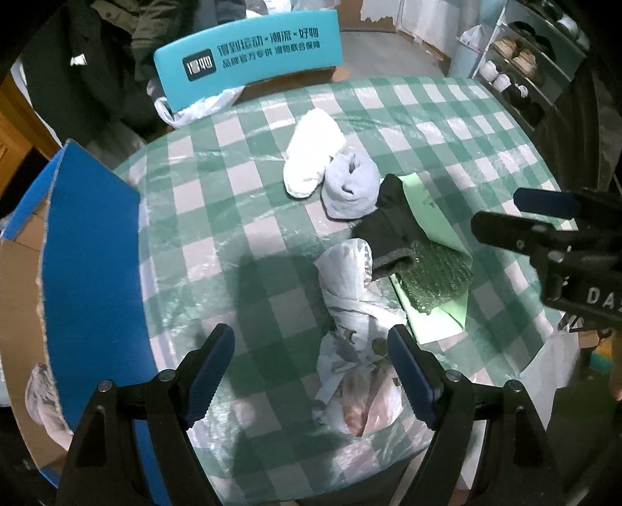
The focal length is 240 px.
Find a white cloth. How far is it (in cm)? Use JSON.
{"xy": [318, 139], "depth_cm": 19.5}
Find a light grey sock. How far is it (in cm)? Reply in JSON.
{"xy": [350, 188], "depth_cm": 17.4}
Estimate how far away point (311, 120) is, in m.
0.20
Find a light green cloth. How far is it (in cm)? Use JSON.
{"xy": [446, 320], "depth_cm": 18.1}
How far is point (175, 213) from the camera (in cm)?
20.0
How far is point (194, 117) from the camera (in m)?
0.33
